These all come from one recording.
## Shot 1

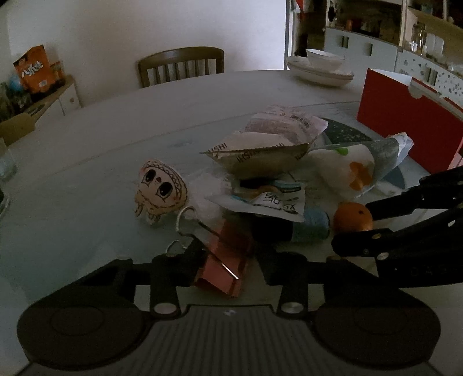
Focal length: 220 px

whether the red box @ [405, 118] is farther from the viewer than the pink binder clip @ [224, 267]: yes
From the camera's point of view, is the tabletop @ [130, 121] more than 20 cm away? yes
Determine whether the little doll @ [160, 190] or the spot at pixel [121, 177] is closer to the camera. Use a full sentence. Of the little doll @ [160, 190] and the spot at pixel [121, 177], the shallower in depth is the little doll @ [160, 190].
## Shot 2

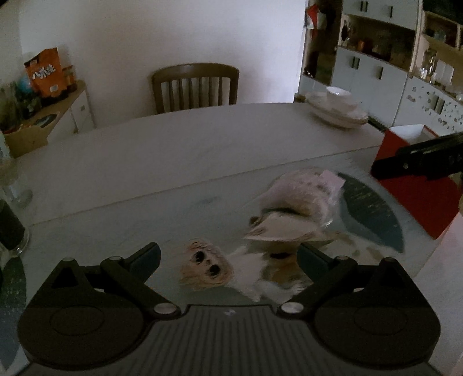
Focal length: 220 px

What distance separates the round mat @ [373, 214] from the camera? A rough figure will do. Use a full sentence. The round mat @ [373, 214] sits 31 cm from the camera.
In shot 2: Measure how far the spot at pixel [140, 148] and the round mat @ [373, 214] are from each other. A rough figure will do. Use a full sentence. The real-world distance between the spot at pixel [140, 148] and the round mat @ [373, 214] is approximately 46 cm.
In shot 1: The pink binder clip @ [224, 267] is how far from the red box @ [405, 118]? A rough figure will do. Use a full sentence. As the crow flies, the red box @ [405, 118] to the pink binder clip @ [224, 267] is 37 cm.
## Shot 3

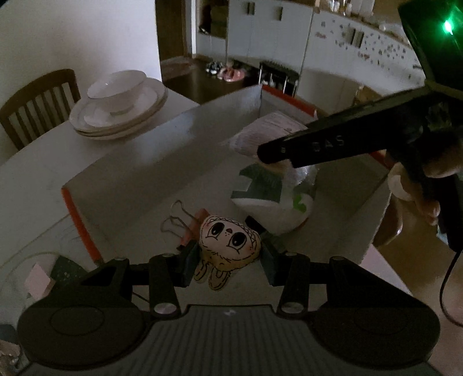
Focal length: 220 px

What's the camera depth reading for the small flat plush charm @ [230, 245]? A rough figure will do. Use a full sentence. Looking through the camera, the small flat plush charm @ [230, 245] is about 13 cm away.
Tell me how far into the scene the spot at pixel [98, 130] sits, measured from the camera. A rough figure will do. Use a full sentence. As far as I can tell, the spot at pixel [98, 130] is 31 cm from the camera.
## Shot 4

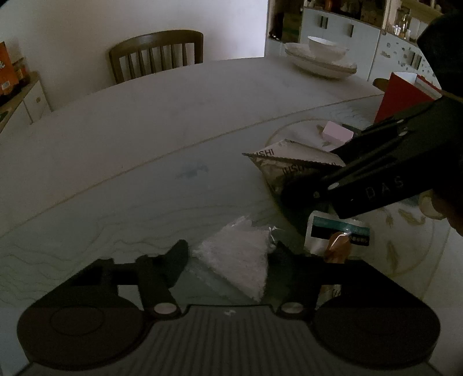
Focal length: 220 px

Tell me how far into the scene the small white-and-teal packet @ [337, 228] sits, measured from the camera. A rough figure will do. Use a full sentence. The z-distance from the camera to the small white-and-teal packet @ [337, 228] is 16 cm.
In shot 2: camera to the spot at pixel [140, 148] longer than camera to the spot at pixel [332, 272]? yes
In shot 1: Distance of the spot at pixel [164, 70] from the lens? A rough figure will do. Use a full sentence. The spot at pixel [164, 70] appears at a camera distance of 101 cm.
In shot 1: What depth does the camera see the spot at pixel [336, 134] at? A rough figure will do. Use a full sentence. From where the picture was taken, the spot at pixel [336, 134] is about 31 cm away.
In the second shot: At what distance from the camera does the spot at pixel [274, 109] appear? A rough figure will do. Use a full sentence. The spot at pixel [274, 109] appears at a camera distance of 59 cm.
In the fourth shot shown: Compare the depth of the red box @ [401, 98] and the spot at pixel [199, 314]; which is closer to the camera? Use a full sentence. Comparing the red box @ [401, 98] and the spot at pixel [199, 314], the smaller distance from the camera belongs to the spot at pixel [199, 314].
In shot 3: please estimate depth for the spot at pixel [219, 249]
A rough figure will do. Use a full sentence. Seen from the camera, the spot at pixel [219, 249] lies at a depth of 13 cm.
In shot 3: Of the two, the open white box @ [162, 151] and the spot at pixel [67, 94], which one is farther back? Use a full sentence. As for the open white box @ [162, 151] and the spot at pixel [67, 94], the farther away is the spot at pixel [67, 94].
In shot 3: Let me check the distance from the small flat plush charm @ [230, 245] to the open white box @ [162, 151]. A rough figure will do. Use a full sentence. The distance of the small flat plush charm @ [230, 245] from the open white box @ [162, 151] is about 15 cm.
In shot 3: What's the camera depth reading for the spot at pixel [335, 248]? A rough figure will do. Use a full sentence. Looking through the camera, the spot at pixel [335, 248] is about 24 cm away.
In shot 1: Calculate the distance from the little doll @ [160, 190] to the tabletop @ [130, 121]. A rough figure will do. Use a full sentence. A string stretched from the little doll @ [160, 190] to the tabletop @ [130, 121] would measure 27 cm.
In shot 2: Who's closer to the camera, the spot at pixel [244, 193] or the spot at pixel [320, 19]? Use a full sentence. Of the spot at pixel [320, 19] and the spot at pixel [244, 193], the one nearer the lens is the spot at pixel [244, 193].
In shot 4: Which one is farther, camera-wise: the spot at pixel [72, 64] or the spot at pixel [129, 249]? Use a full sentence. When the spot at pixel [72, 64] and the spot at pixel [129, 249] are compared by camera distance, the farther is the spot at pixel [72, 64].
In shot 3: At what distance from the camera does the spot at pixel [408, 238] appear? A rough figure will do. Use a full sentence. Seen from the camera, the spot at pixel [408, 238] lies at a depth of 114 cm.
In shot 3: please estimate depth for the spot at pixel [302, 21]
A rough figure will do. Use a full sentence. The scene depth at the spot at pixel [302, 21] is 132 cm.
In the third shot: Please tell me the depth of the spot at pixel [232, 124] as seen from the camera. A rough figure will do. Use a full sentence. The distance between the lens and the spot at pixel [232, 124] is 29 cm.
